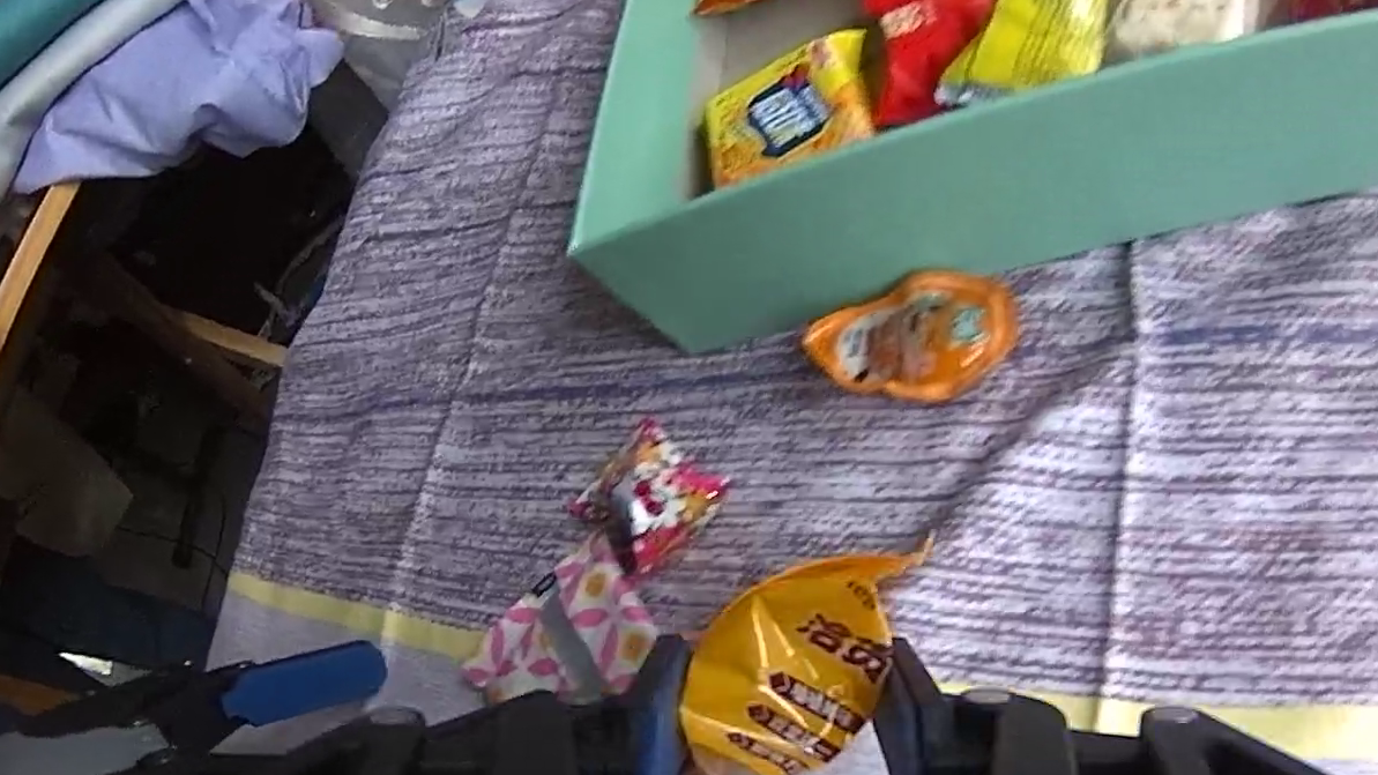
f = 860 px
Turning the photo upside down by flipping it top to bottom, on which side would the orange packet @ x=937, y=332 appear, left or right?
right

If you guide a person facing the camera toward the red candy bag @ x=931, y=14 by clock directions, with 12 straight ahead, is it closer to 9 o'clock or 3 o'clock?
9 o'clock

If this photo were flipped left to right, which half would the orange packet @ x=937, y=332 appear in, left or right?
left

